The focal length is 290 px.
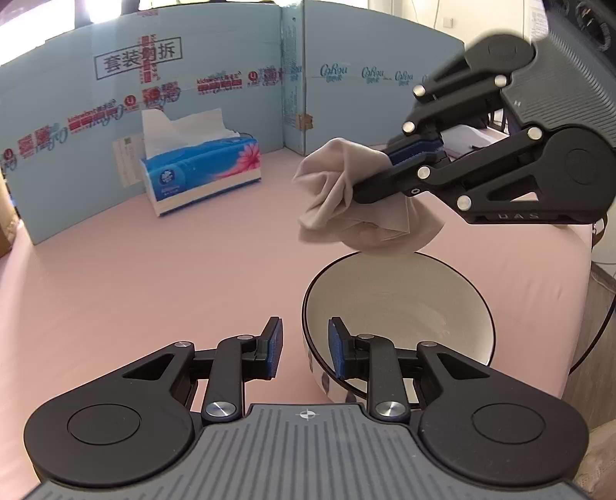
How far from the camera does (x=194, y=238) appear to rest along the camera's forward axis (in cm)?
33.5

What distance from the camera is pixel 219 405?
0.208 feet

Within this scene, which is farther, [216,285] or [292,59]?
[292,59]

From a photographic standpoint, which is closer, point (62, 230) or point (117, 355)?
point (117, 355)

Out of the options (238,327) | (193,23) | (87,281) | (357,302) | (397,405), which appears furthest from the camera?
(193,23)

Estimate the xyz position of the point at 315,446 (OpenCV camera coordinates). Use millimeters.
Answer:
(2, 40, 51)

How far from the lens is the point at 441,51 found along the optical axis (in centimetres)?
56.5

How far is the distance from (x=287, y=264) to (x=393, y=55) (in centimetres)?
55.0

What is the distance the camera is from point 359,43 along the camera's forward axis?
45.1 centimetres

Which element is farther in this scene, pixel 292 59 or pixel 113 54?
pixel 292 59

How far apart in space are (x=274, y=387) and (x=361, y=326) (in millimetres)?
77

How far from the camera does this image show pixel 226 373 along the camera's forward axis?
0.257 feet

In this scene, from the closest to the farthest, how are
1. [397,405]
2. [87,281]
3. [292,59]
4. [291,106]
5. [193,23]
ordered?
[397,405]
[87,281]
[193,23]
[292,59]
[291,106]

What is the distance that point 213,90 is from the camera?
42.7cm

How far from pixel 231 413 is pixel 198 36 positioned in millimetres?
530

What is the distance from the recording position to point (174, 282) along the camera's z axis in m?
0.275

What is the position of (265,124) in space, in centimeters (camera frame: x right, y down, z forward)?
(-8.2, -27.1, 53.3)

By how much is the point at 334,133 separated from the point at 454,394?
574 mm

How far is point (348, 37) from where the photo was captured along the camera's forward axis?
0.434 meters

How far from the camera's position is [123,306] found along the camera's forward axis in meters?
0.245

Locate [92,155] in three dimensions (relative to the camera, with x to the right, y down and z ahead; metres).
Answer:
(-0.342, -0.167, 0.346)

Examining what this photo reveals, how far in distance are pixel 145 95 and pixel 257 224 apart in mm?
296

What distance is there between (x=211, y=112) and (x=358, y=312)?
44.3cm
